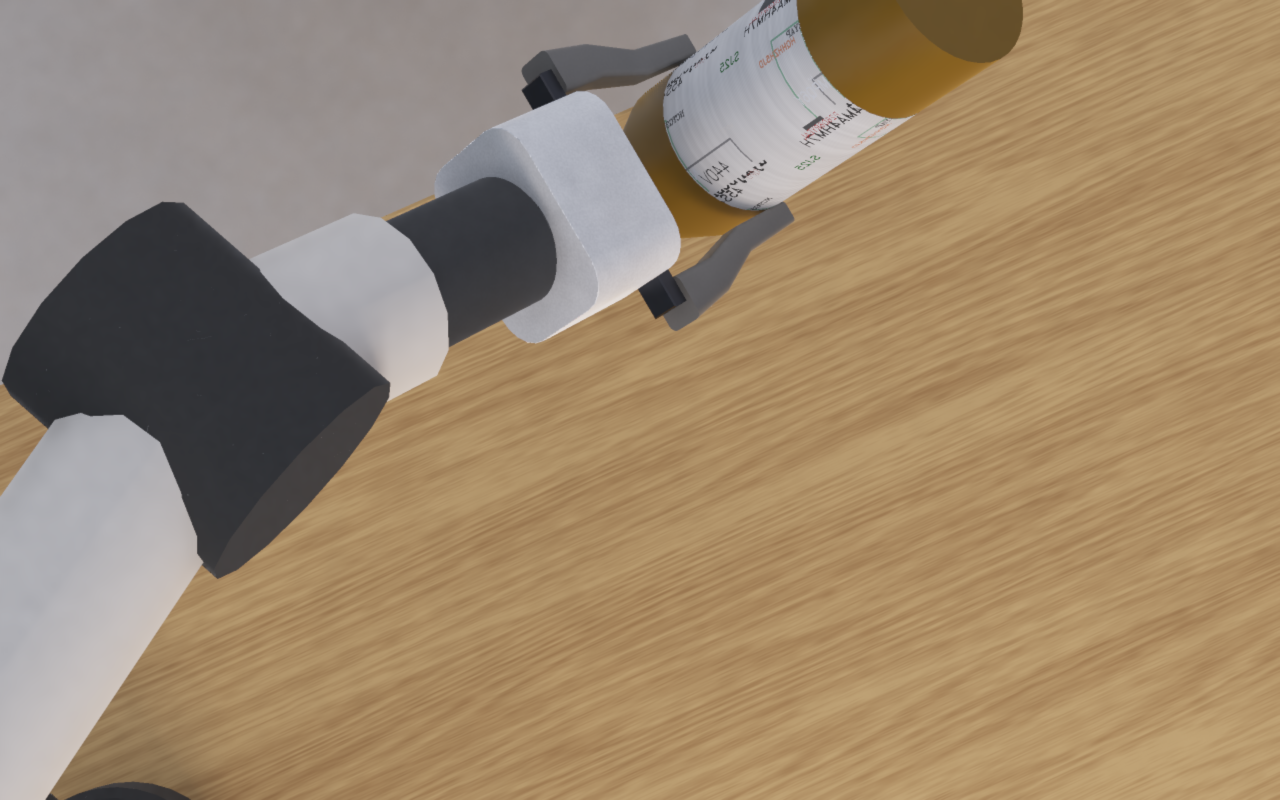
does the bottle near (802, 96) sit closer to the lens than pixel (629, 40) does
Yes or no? yes
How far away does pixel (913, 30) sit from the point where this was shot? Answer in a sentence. Pixel (913, 30) has a depth from the camera of 628 mm.
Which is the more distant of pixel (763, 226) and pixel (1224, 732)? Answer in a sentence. Comparing how far pixel (763, 226) and pixel (1224, 732) are from the camera, the farther is pixel (1224, 732).
